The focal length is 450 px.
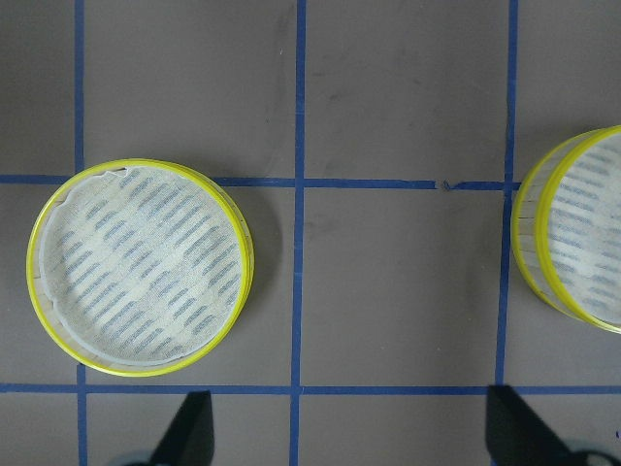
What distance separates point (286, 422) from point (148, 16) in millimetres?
484

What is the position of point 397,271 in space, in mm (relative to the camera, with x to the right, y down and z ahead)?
(93, 47, 515)

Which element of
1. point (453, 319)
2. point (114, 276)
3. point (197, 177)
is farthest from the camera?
point (453, 319)

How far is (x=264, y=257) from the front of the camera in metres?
0.510

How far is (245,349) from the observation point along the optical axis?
0.516 m

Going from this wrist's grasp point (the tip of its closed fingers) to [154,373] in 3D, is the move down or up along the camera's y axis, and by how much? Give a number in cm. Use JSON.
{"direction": "down", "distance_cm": 8.4}

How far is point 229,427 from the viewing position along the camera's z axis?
0.522 metres

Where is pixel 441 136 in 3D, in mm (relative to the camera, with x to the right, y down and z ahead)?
(141, -106, 506)

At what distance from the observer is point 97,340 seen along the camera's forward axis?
47.7 centimetres

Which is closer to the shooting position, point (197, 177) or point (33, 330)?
point (197, 177)

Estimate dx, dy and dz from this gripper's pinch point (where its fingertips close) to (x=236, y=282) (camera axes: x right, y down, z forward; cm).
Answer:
(-9.7, -0.3, 32.2)

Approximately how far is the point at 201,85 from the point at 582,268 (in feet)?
1.532

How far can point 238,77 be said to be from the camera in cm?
49.6

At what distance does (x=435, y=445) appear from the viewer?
1.739 ft

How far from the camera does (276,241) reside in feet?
1.670

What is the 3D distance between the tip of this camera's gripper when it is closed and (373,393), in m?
0.391

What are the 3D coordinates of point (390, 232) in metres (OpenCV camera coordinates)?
(0.085, 0.003, 0.512)

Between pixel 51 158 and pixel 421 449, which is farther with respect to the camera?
pixel 421 449

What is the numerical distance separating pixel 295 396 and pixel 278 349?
0.060 metres

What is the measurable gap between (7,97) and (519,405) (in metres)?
0.574

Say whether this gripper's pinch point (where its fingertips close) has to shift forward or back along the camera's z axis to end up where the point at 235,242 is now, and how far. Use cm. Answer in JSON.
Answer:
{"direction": "forward", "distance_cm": 31.9}

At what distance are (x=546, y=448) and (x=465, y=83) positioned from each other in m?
0.462

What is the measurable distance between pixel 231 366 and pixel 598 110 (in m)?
0.512

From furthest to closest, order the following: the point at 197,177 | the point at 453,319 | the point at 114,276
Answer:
the point at 453,319 > the point at 114,276 > the point at 197,177

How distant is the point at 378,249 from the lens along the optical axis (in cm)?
51.3

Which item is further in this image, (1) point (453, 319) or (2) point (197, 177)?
(1) point (453, 319)

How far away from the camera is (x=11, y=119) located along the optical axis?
49.3 cm
